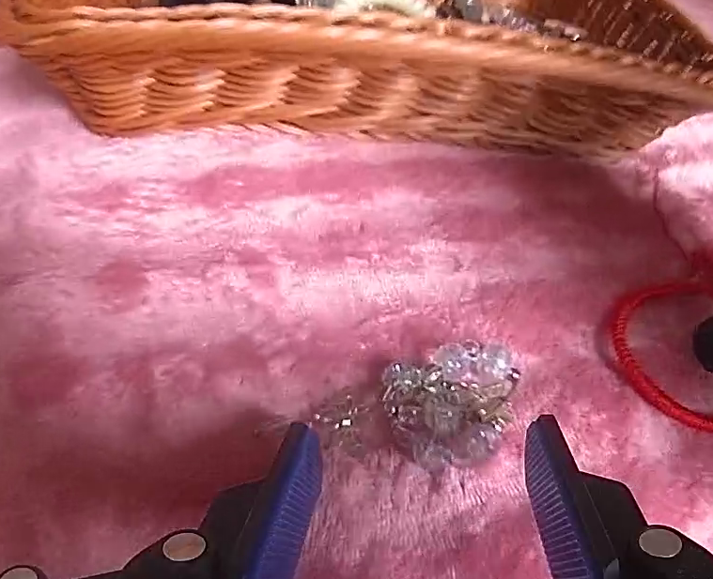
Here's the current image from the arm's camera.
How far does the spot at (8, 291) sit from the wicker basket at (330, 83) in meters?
Approx. 0.120 m
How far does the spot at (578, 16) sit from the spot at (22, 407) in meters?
Approx. 0.319 m
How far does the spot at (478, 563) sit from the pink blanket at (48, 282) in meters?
Approx. 0.135 m
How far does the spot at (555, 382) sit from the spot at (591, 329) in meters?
Approx. 0.025 m
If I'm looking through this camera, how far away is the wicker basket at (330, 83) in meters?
Approx. 0.183 m
